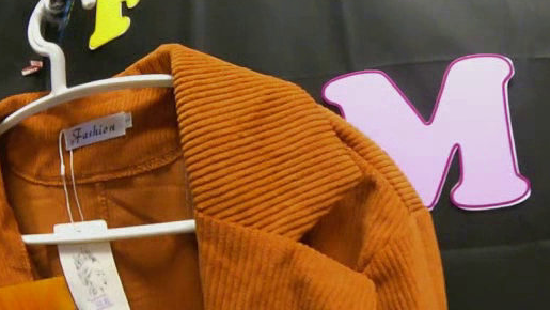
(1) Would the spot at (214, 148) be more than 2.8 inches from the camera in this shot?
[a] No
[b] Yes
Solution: b
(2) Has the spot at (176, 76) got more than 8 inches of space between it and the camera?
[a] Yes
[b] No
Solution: b
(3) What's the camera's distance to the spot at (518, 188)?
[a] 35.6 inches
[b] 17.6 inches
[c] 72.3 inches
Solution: b
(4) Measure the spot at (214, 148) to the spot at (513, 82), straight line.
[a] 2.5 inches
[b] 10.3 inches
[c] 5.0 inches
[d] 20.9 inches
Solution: d
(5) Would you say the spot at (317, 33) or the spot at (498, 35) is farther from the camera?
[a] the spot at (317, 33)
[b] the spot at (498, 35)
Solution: a
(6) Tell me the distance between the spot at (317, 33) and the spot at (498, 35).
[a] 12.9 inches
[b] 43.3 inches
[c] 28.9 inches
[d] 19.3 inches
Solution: a
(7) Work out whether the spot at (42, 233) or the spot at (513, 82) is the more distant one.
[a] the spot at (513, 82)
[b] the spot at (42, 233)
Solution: a
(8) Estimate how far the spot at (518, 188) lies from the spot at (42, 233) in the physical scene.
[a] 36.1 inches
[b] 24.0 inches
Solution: b
